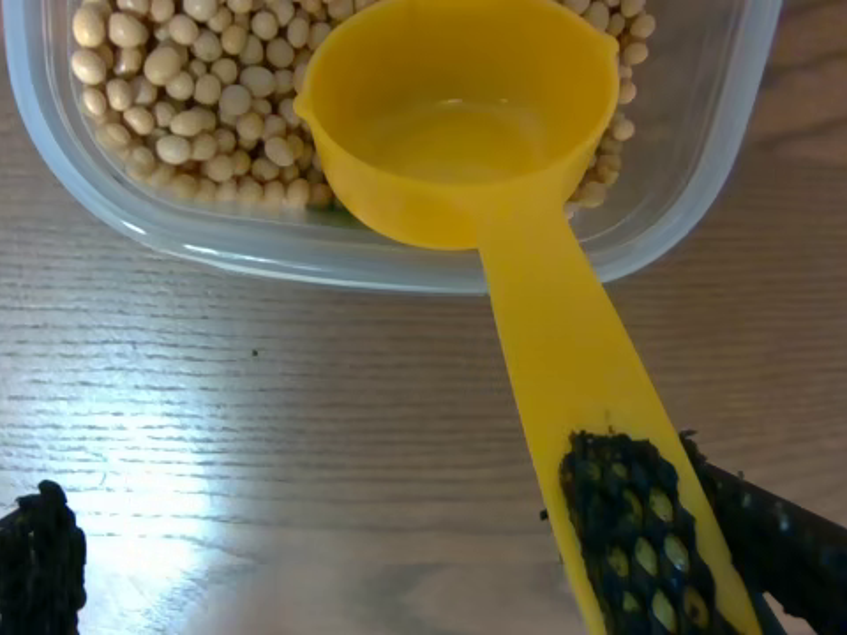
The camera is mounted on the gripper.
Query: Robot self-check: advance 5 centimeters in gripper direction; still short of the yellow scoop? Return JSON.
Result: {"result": true}
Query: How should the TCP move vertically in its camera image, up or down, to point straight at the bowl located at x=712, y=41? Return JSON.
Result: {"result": "up"}
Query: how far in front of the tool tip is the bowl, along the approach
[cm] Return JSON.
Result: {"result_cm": 7.7}
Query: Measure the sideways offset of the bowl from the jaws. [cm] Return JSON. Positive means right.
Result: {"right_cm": 8.7}
